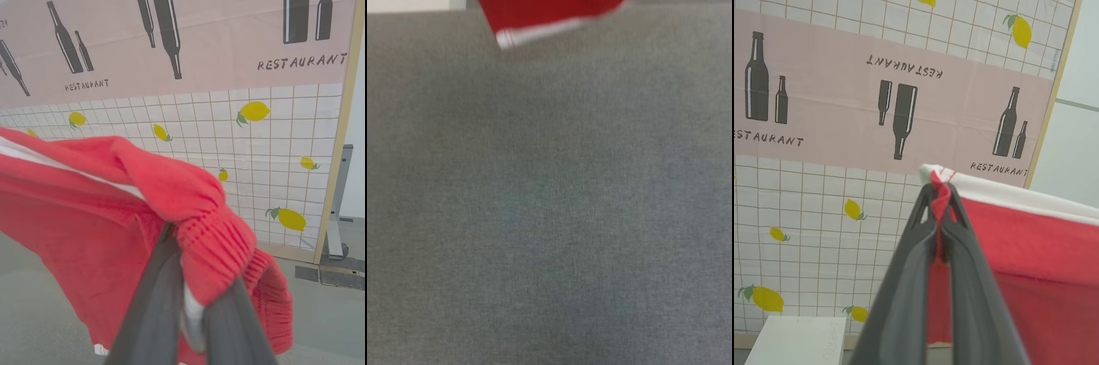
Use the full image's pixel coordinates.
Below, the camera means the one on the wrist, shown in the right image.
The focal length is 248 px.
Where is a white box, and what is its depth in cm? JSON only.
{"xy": [798, 342], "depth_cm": 63.5}
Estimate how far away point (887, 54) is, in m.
0.547
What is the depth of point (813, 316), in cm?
71.2
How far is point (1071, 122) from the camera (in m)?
0.922
